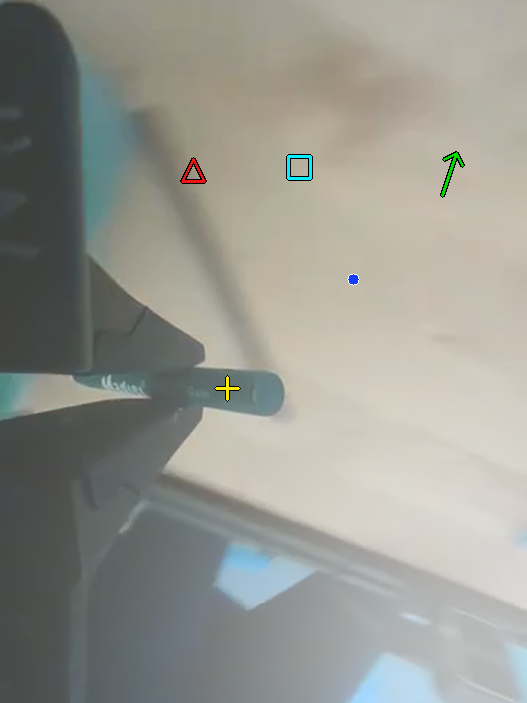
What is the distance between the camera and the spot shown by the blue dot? 21.5 centimeters
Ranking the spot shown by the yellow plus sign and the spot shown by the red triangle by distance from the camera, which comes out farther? the spot shown by the red triangle
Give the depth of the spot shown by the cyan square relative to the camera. 19.3 centimeters
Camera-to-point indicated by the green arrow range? 18.6 centimeters
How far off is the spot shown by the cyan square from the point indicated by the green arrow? 6.2 centimeters
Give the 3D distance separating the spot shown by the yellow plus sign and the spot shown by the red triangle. 13.6 centimeters
